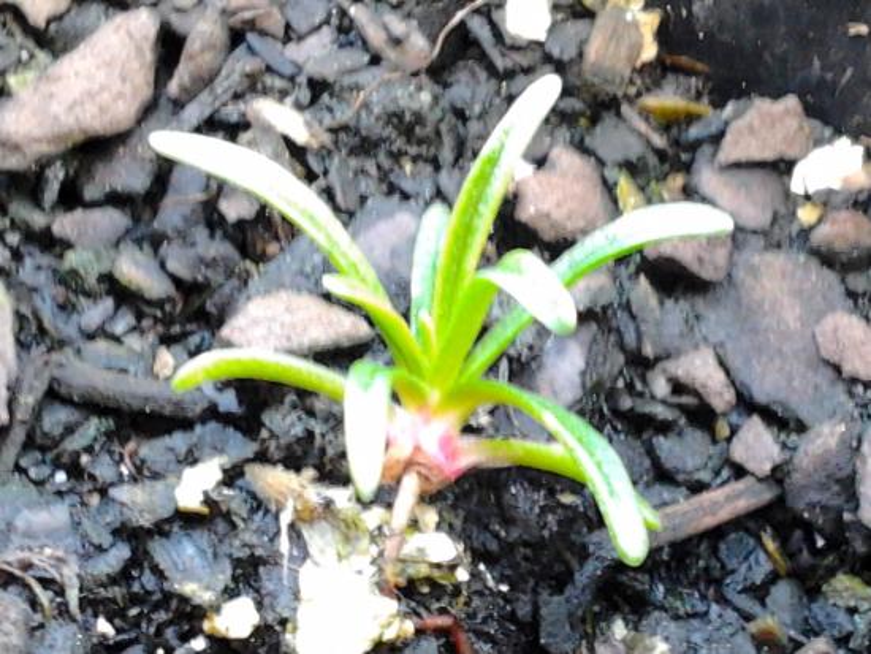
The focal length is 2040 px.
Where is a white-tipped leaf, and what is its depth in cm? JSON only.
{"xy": [273, 195], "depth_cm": 17.5}
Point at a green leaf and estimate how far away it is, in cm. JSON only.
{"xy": [597, 257], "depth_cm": 17.4}
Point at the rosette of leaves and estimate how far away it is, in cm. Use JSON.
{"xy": [450, 327], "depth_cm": 17.6}
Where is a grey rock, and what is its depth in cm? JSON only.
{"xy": [778, 333], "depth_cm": 19.8}
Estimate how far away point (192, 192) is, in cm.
19.8
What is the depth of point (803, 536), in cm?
19.2
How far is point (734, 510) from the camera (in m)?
0.190
